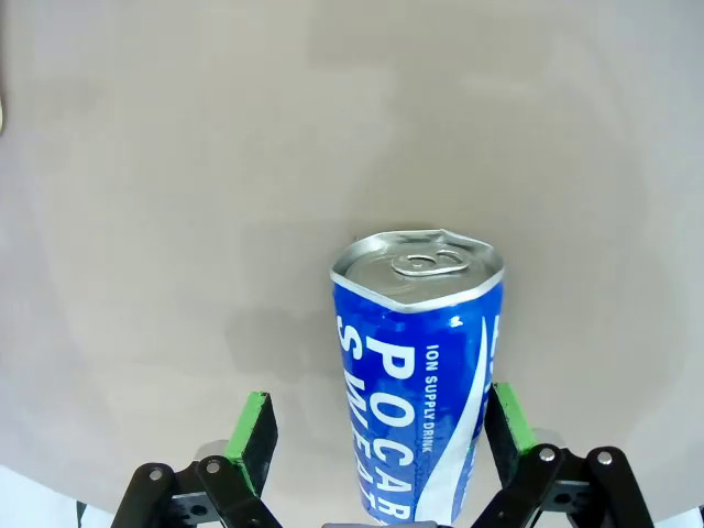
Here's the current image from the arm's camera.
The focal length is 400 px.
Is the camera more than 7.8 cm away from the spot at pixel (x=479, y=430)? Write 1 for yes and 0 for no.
1
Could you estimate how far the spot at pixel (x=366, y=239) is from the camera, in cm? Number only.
14.5
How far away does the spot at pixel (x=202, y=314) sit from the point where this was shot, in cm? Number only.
17.5
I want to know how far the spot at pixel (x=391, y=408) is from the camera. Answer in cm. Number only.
12.5
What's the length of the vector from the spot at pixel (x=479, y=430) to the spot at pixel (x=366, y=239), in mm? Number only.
83
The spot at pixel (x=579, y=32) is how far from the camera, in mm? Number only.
107
